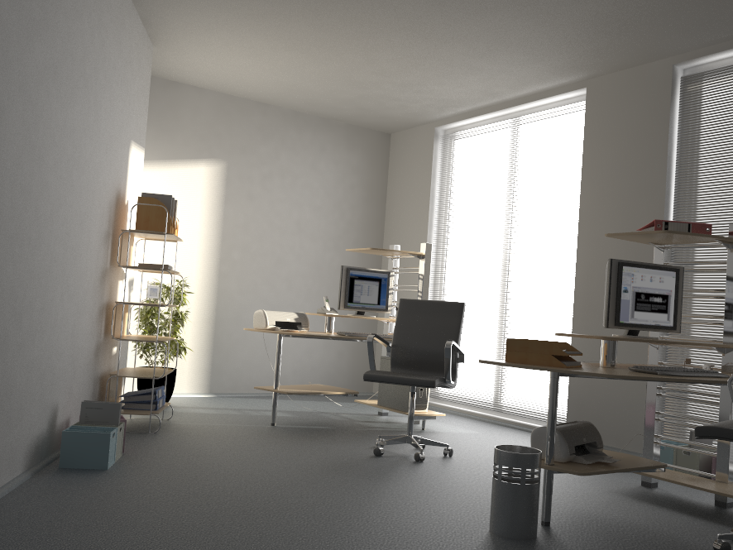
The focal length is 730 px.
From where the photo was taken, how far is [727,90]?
5.14 meters

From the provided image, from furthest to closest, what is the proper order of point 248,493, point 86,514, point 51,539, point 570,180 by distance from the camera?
point 570,180
point 248,493
point 86,514
point 51,539

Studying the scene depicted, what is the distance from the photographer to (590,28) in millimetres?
5064

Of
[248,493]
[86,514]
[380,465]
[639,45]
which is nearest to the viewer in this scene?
[86,514]

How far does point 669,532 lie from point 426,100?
186 inches

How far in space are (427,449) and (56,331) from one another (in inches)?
100

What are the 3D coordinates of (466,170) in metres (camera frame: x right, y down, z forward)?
(1.01, -1.05, 7.42)

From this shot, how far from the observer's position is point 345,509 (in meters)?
3.41

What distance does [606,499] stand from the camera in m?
3.97

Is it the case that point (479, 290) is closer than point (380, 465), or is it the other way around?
point (380, 465)

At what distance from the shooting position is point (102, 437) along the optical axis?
12.8ft

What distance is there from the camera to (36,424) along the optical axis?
12.3 ft

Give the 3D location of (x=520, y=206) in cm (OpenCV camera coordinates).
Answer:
(145, -64, 687)

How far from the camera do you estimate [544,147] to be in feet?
21.4

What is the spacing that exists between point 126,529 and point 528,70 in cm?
468

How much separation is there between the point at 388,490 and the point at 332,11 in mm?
3250

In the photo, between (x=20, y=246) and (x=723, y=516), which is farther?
(x=723, y=516)

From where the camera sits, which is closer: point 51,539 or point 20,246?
point 51,539

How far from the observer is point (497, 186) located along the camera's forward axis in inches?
282

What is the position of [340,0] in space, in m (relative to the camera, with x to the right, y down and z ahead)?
(-0.17, -1.83, 4.93)

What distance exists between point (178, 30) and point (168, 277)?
92.2 inches

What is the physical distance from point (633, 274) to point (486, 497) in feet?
4.72

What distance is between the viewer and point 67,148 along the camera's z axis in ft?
13.0
